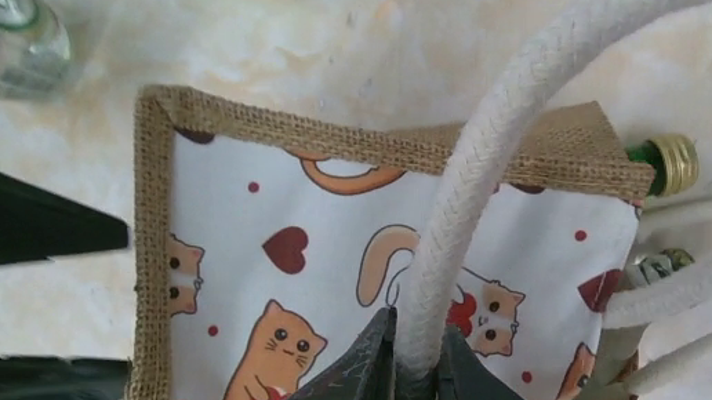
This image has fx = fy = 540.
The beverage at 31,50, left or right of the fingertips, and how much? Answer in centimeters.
Left 20.8 centimeters

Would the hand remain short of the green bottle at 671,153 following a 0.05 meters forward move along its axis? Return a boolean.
True

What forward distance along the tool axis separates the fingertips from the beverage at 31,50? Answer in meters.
0.186 meters

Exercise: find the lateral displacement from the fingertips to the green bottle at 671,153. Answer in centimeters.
Right 10.6 centimeters

